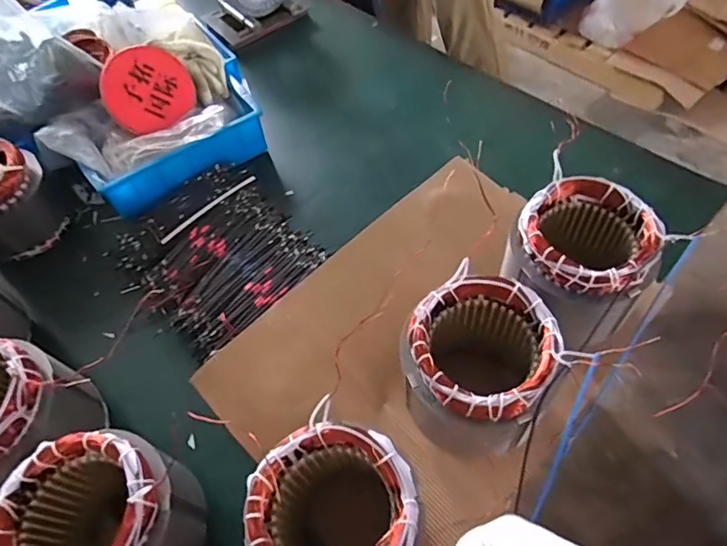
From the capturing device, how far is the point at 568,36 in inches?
91.18

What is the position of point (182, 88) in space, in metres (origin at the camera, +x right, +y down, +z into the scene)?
(-0.285, -0.291, 0.811)

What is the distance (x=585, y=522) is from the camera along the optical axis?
1284 mm

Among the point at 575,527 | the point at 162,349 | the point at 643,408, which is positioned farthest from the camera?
the point at 643,408

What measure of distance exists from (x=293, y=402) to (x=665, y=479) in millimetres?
1196

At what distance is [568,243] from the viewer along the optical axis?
0.654 meters

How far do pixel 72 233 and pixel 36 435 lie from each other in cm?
42.9

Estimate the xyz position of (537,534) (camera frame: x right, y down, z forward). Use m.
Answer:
(0.124, 0.187, 0.368)

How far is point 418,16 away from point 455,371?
1422mm

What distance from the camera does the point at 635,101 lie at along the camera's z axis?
2.259m

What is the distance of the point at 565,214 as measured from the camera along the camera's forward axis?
627mm

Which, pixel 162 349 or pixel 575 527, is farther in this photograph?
pixel 575 527

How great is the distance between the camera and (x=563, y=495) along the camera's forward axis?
130.4cm

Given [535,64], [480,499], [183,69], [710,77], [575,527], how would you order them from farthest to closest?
[535,64] → [710,77] → [575,527] → [183,69] → [480,499]

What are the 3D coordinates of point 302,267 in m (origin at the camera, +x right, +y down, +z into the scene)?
(-0.082, -0.007, 0.695)

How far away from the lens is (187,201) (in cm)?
80.3

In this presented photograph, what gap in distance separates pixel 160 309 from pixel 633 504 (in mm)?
1261

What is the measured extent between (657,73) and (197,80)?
206.9cm

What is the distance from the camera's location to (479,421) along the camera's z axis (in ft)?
1.529

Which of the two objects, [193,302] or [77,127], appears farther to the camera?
[77,127]

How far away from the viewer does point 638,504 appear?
1323 mm

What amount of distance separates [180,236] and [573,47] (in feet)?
7.244

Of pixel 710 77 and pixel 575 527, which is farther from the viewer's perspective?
pixel 710 77
